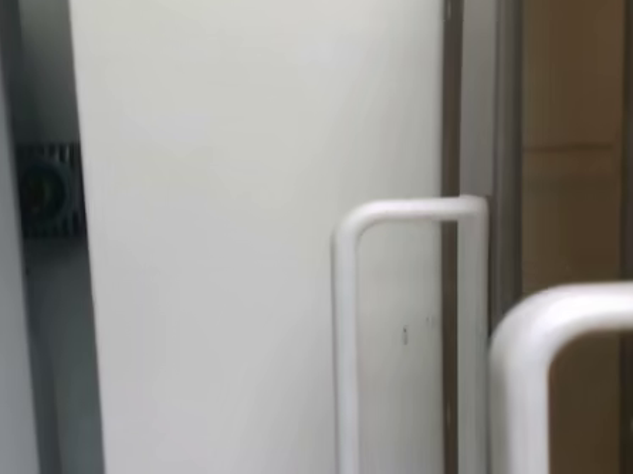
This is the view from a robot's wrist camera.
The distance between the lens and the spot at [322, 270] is 27.1 cm.
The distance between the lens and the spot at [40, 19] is 53.6 cm.
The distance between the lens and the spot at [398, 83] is 26.3 cm.
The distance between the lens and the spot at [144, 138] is 26.7 cm.
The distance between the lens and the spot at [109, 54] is 26.4 cm.
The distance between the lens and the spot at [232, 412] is 27.7 cm.
